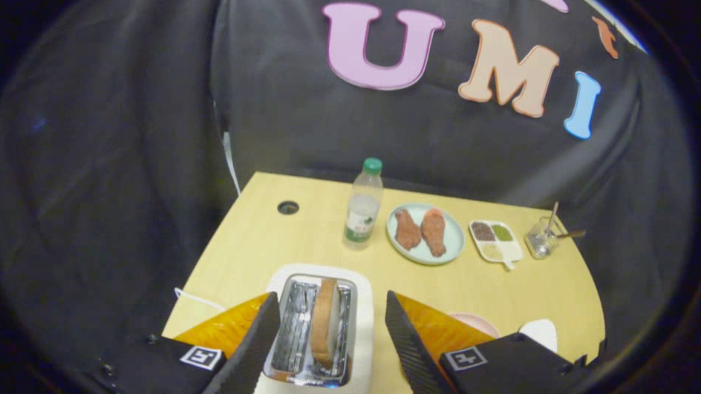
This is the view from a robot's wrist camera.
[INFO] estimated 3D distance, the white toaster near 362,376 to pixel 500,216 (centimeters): 75
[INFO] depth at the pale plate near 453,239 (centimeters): 58
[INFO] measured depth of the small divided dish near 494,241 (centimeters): 59
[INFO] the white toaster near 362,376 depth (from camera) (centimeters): 17
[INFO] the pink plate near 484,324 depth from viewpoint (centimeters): 37
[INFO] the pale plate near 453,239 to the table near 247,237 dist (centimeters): 51
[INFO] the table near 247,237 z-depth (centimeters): 52
